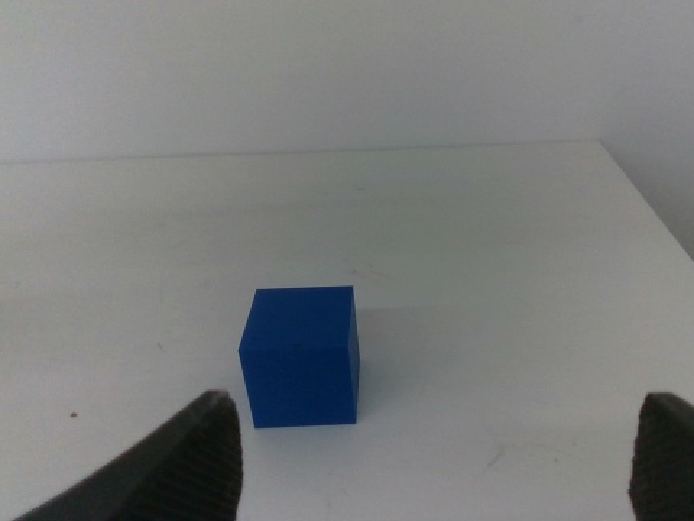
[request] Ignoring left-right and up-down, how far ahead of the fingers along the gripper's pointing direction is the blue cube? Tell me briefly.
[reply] 16.4 cm forward.
